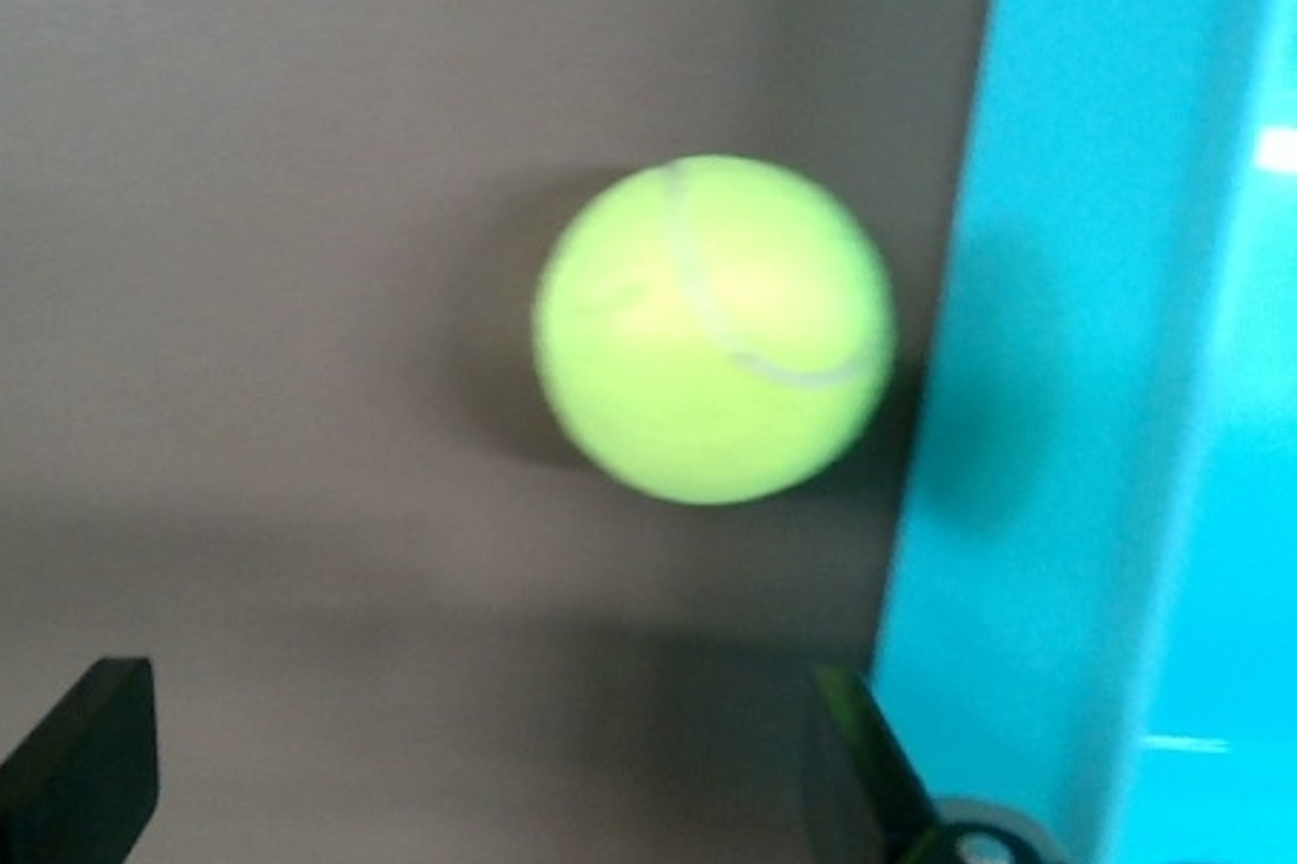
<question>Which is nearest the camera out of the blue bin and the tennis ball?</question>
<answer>the tennis ball</answer>
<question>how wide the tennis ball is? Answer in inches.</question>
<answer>2.6 inches</answer>
